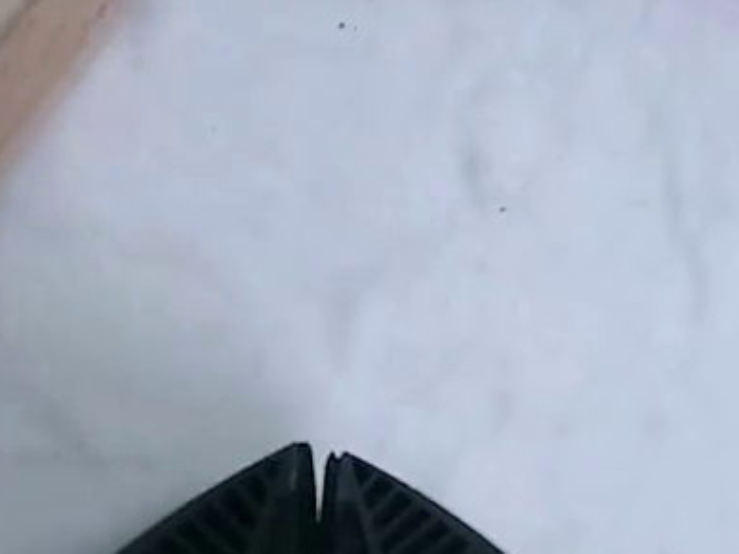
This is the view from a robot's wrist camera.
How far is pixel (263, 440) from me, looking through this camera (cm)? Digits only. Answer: 14.1
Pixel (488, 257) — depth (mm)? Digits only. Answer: 153
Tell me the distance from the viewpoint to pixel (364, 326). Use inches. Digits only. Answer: 5.8
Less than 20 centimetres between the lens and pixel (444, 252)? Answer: Yes.
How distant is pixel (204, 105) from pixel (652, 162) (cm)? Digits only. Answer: 8.1
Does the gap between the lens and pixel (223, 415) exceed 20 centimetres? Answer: No.
